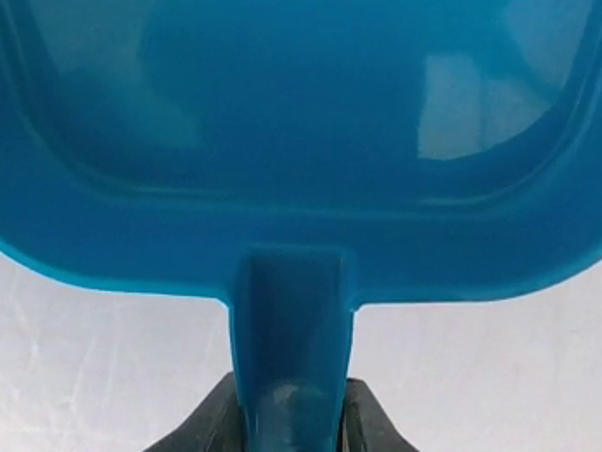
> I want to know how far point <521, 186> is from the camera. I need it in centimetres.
approx. 11.4 centimetres
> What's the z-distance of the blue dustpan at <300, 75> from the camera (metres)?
approx. 0.114 metres
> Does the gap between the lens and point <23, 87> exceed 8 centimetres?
yep
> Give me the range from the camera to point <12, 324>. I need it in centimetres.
approx. 18.2 centimetres
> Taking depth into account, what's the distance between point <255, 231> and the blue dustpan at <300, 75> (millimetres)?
approx. 26 millimetres
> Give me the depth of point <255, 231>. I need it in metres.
approx. 0.114 metres
